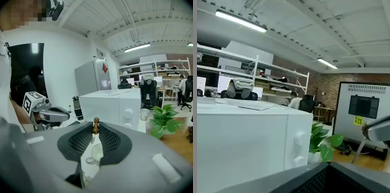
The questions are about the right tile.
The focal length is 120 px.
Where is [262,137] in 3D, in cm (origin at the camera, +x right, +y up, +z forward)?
(-7.0, -8.9, 26.5)

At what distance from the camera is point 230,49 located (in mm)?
3951

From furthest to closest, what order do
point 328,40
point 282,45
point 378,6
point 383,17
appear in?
point 282,45, point 328,40, point 383,17, point 378,6

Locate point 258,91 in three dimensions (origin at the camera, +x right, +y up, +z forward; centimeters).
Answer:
(-74.7, 12.1, 261.7)

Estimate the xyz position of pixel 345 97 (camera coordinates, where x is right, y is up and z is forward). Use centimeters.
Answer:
(37.2, -0.2, 81.7)

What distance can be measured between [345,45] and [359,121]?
132.95 inches

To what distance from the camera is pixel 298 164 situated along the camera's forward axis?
0.324m

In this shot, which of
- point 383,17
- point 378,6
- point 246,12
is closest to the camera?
point 378,6

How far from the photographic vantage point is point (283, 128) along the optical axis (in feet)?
0.981

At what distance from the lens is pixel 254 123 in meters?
0.252

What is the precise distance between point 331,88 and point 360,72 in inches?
54.38

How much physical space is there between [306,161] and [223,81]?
255.5 centimetres

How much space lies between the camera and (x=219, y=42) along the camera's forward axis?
3798 mm

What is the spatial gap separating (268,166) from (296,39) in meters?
4.171

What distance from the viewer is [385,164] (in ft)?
1.669

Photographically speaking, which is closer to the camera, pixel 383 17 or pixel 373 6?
pixel 373 6

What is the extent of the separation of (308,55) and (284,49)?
93.4cm

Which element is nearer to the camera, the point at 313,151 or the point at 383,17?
the point at 313,151

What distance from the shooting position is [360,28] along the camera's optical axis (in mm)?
2477

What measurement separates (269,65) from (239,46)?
162.0cm

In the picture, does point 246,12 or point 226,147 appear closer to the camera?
point 226,147

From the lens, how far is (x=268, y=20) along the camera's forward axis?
9.896ft

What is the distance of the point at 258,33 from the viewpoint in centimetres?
364.7
